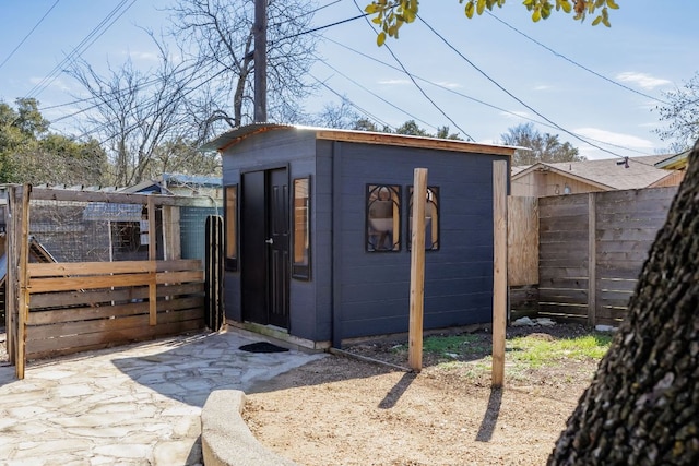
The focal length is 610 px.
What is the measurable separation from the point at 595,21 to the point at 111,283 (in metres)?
5.36

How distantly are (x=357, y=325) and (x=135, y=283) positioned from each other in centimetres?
250

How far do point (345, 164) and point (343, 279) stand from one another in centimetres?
118

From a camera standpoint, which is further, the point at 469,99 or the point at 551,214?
the point at 469,99

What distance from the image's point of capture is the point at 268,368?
5.57m

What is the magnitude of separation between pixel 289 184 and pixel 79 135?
1156 cm

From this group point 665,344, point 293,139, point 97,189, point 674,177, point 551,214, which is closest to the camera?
point 665,344

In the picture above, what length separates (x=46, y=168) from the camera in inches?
635

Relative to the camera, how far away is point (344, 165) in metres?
6.27

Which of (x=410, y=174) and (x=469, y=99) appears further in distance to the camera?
(x=469, y=99)

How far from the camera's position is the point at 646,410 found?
112 cm

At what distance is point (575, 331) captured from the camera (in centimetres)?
715

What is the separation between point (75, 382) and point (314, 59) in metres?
9.75

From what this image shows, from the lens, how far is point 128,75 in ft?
49.4

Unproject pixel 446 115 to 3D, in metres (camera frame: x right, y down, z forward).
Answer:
(2.32, -2.83, 14.75)

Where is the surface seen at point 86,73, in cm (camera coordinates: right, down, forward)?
(-642, -390, 1502)

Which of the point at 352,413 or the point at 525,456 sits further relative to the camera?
the point at 352,413

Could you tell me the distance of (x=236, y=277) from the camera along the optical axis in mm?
7531

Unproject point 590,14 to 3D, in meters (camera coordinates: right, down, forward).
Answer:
(1.30, -1.18, 3.32)

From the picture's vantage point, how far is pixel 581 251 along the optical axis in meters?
7.48

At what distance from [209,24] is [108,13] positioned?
2067 millimetres

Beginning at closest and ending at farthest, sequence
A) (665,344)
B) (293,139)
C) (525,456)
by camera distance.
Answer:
(665,344), (525,456), (293,139)

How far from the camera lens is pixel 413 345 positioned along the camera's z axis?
16.9ft
